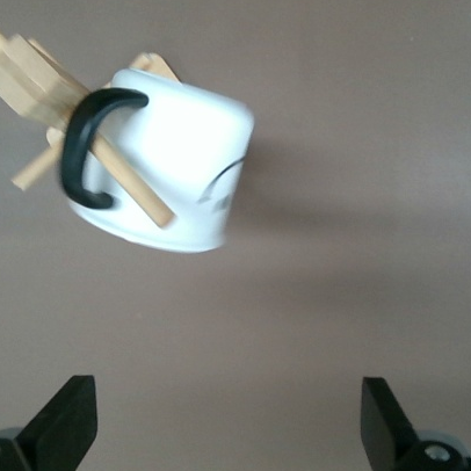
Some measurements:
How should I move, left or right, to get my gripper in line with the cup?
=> left
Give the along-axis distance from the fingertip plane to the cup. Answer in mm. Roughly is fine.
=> 93 mm
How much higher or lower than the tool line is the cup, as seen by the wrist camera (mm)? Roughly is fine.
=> up 103 mm
